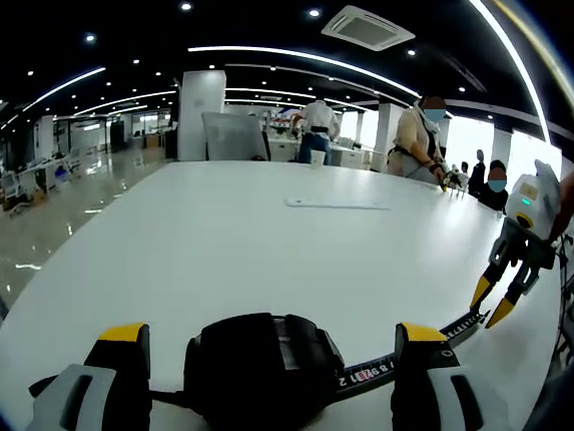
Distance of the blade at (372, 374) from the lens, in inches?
It's about 5.0 inches away.
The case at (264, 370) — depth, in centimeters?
Estimated at 6.7 centimeters.
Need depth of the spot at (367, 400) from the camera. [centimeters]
Around 11.1 centimeters.
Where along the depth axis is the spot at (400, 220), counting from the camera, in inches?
I'd say 19.9 inches.
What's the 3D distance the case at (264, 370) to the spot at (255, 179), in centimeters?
Roughly 66.2 centimeters in a straight line.
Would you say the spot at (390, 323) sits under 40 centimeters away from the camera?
yes
